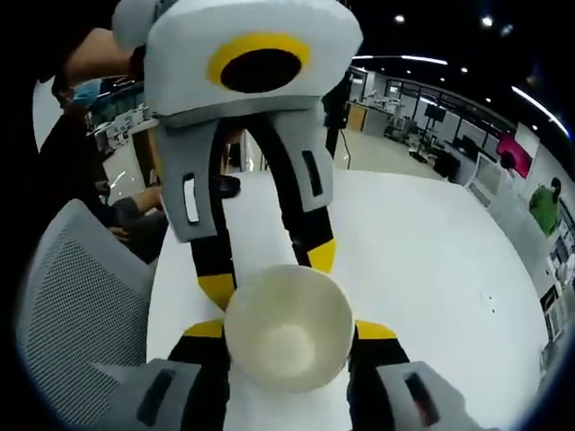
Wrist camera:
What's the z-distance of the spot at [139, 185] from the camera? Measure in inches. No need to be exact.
53 in.
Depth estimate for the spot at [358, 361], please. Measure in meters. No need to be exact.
0.06 m.
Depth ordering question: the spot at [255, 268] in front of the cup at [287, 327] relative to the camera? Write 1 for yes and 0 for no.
0
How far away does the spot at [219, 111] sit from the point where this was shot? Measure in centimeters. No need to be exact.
6 cm.
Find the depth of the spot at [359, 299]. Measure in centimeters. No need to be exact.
22 cm.
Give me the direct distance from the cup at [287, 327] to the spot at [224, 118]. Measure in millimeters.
108 mm.
